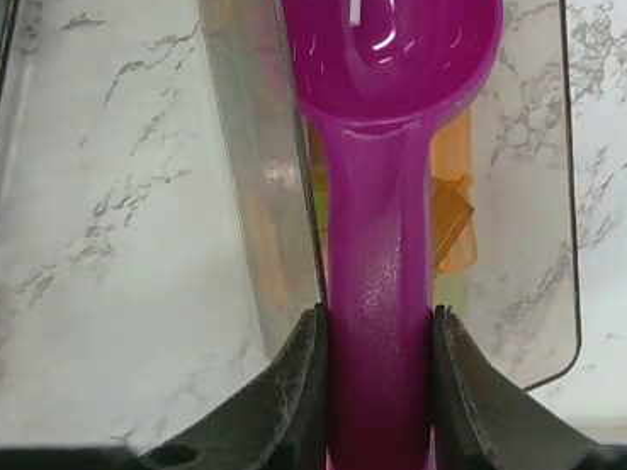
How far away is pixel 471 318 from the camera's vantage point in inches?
9.64

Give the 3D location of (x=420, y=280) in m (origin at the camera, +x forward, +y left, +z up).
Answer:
(0.138, -0.023, -0.010)

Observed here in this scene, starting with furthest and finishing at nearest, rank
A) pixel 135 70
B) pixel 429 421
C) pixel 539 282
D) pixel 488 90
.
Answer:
pixel 539 282 → pixel 488 90 → pixel 135 70 → pixel 429 421

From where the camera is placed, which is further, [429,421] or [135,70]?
[135,70]

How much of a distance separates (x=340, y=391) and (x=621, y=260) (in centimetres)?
18.4

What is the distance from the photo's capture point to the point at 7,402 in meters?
0.194

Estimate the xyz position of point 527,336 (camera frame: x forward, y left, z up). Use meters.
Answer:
(0.257, -0.085, -0.041)

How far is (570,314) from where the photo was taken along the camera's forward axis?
0.861 ft

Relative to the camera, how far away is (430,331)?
138 mm

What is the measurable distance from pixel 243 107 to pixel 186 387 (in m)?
0.088

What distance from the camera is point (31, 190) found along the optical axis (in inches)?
7.32

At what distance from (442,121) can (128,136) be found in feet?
0.300

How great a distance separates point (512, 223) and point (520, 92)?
48 mm

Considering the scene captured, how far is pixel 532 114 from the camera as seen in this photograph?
237 millimetres

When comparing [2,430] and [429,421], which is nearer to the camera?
[429,421]

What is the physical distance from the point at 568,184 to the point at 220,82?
138 mm

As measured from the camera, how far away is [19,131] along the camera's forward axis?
0.598 feet

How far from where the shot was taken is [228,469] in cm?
6.9

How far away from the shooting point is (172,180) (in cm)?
19.8

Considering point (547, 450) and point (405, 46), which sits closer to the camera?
point (547, 450)

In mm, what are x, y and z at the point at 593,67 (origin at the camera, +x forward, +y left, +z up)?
(243, -107, 64)

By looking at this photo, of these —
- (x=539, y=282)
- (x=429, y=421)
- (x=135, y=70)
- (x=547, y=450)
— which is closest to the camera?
(x=547, y=450)

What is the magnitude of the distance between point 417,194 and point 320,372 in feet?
0.162
